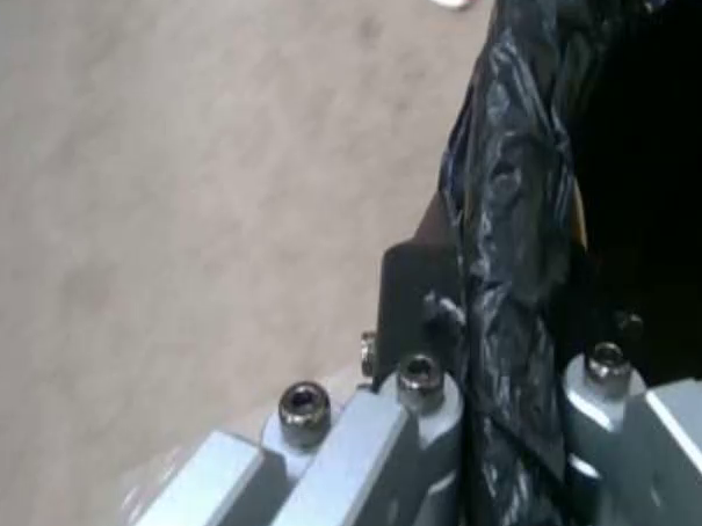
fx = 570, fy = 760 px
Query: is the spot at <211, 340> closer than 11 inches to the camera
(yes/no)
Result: No
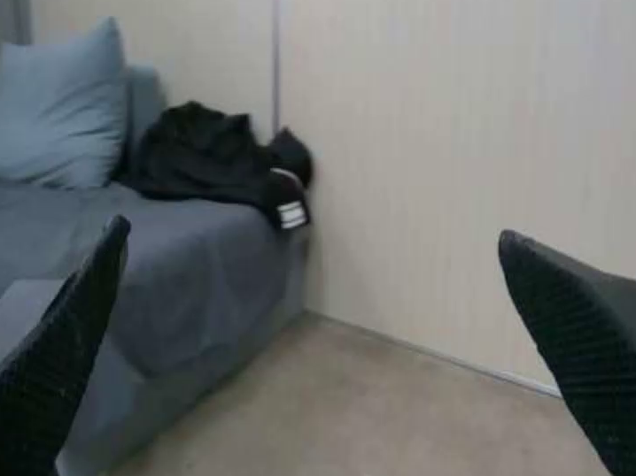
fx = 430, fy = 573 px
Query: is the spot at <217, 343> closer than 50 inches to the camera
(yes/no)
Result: Yes
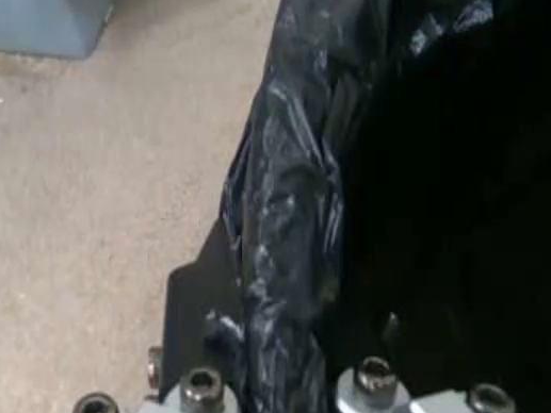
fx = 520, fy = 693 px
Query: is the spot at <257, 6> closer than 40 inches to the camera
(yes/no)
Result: Yes
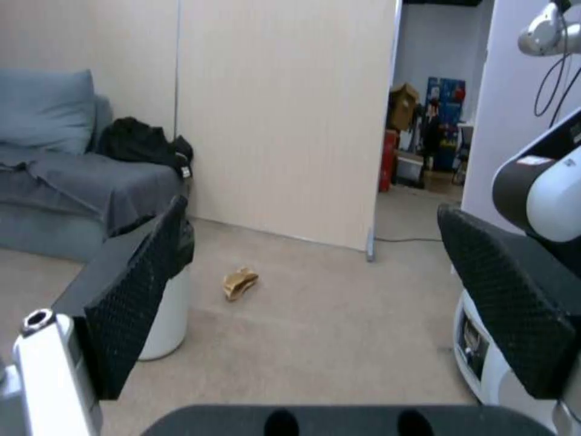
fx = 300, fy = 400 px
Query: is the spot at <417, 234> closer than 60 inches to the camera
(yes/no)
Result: No
